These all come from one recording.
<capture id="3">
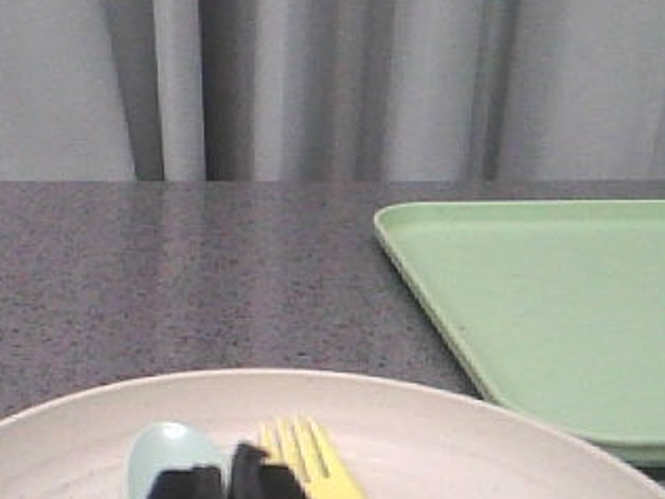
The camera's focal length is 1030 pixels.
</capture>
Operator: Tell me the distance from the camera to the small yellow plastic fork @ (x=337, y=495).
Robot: 28.8 cm.
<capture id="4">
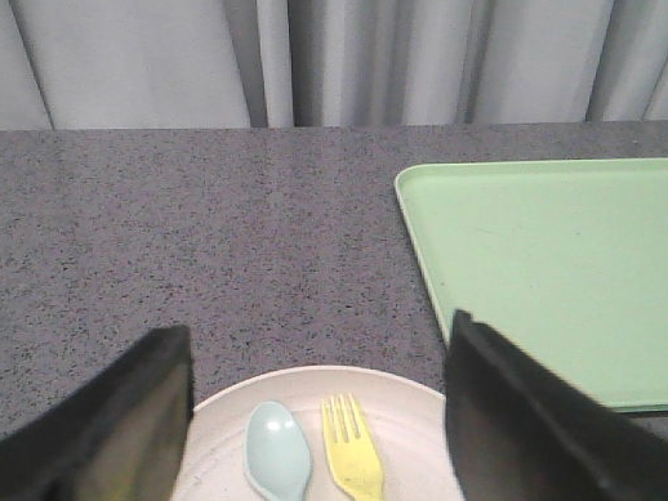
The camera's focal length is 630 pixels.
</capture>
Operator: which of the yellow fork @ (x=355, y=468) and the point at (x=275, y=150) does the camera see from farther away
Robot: The point at (x=275, y=150).
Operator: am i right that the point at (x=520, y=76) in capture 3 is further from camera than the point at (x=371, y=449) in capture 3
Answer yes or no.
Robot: Yes.
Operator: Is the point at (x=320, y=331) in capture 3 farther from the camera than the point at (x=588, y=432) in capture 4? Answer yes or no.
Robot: Yes.
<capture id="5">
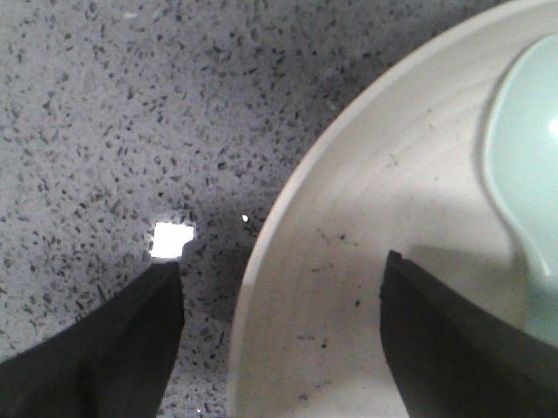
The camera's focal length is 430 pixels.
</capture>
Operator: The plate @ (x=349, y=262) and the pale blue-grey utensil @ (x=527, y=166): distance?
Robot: 5.6 cm.
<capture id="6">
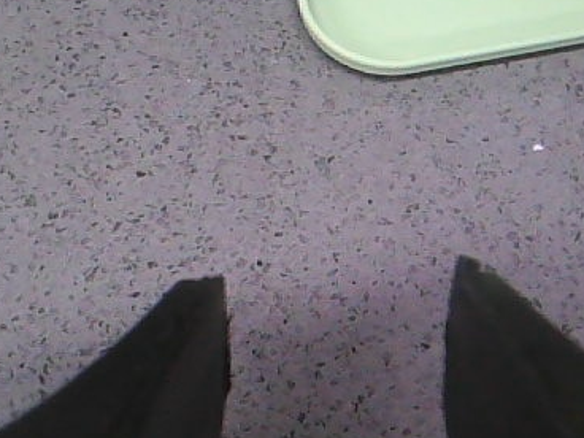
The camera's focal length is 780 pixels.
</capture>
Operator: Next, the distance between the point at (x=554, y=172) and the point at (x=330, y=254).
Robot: 8.9 cm.
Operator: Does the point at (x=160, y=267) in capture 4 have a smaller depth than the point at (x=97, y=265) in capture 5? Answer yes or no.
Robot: No.
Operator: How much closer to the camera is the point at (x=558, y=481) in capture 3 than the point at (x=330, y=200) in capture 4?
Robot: 23.8 cm.
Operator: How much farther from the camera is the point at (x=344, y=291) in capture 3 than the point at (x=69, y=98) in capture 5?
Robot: 34.0 cm.
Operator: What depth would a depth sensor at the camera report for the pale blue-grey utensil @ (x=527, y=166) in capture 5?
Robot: 11.8 cm.
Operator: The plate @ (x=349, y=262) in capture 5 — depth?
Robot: 13.0 cm.
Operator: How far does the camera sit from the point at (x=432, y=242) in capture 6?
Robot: 26.8 cm.
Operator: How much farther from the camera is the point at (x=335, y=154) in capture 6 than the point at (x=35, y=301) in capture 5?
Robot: 14.4 cm.
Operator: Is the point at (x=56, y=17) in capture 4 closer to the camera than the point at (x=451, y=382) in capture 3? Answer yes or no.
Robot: No.
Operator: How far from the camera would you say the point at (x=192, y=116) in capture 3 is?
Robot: 63.9 cm.
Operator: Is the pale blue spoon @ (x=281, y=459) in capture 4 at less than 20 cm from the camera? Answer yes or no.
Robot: No.
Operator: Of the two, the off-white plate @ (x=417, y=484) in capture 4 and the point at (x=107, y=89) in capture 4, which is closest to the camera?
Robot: The off-white plate @ (x=417, y=484) in capture 4.
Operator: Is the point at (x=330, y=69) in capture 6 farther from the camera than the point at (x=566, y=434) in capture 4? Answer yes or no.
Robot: Yes.
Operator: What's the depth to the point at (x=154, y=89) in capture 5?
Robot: 13.1 cm.
